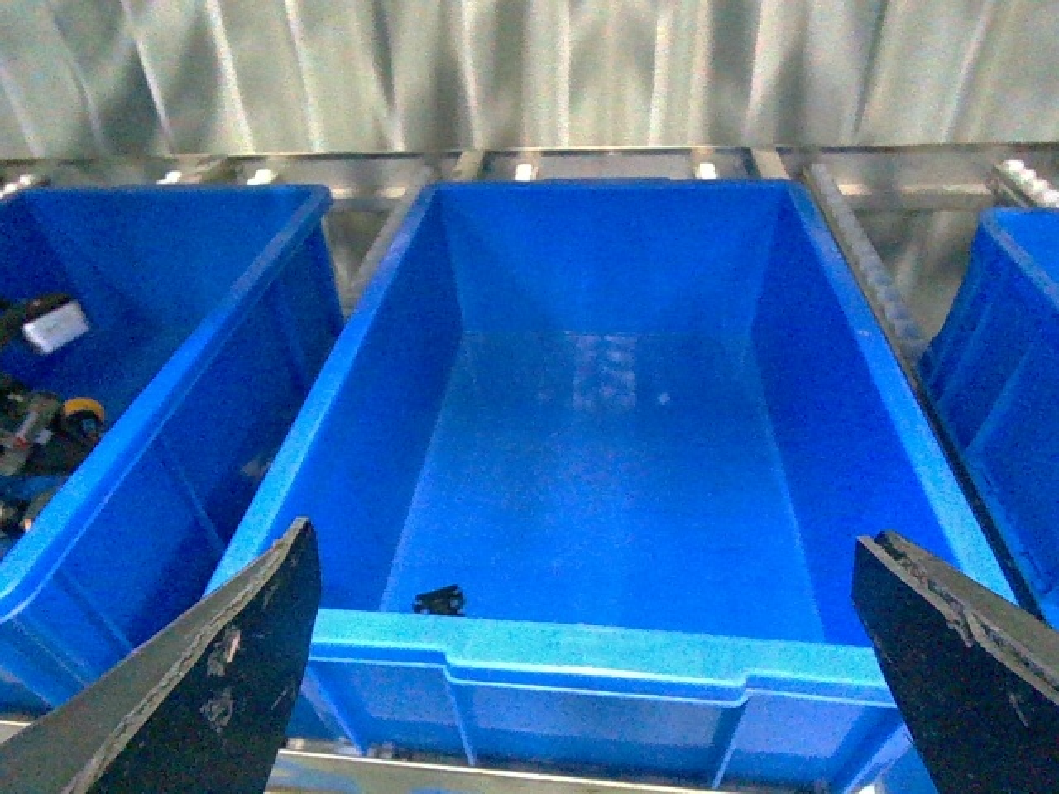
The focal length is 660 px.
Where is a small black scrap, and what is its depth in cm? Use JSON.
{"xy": [440, 601], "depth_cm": 47.8}
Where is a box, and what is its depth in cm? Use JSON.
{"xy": [579, 647], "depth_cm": 26.7}
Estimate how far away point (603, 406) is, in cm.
65.8
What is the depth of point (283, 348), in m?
0.549
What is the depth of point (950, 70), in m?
0.998
